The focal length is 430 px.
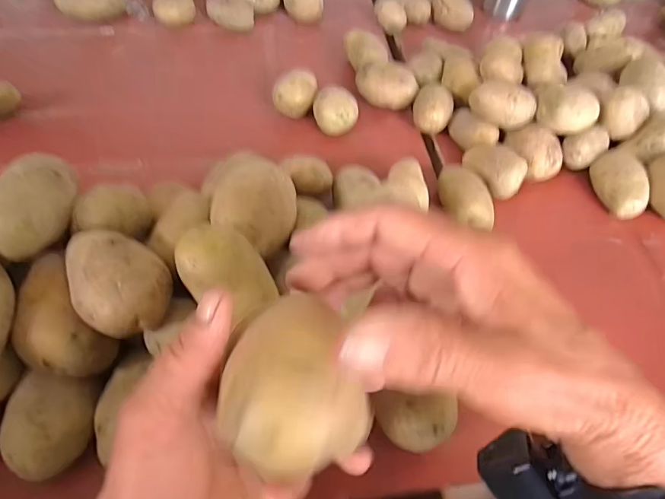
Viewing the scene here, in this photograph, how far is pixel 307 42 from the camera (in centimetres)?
63.7

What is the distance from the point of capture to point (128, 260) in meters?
0.28

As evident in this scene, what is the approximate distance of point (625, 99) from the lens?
0.47 metres

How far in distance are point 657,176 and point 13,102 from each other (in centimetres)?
72.7

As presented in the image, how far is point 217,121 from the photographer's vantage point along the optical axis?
20.66 inches

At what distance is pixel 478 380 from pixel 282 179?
24.7 centimetres

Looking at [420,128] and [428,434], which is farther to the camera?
[420,128]

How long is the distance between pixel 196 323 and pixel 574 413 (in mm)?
152

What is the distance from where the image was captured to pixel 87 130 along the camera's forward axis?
49.1 cm

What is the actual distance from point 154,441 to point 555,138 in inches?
19.15

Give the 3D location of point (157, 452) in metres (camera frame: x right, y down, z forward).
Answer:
(-0.070, 0.082, 0.172)

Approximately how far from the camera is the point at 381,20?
660mm

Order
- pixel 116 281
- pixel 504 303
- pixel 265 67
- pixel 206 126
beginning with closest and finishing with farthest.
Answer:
1. pixel 504 303
2. pixel 116 281
3. pixel 206 126
4. pixel 265 67

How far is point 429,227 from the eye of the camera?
0.17 meters

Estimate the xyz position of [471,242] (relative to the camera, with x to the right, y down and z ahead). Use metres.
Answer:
(0.055, -0.003, 0.169)

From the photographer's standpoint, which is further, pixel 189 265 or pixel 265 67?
pixel 265 67

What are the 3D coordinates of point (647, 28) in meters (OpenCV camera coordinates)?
(0.549, -0.386, 0.745)

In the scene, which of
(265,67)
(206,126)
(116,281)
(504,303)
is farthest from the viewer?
(265,67)

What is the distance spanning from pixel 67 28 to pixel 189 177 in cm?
41.6

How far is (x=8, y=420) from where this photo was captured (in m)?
0.28

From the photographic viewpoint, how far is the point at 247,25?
2.108 ft

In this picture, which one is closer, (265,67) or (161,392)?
(161,392)

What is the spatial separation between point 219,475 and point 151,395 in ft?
0.20
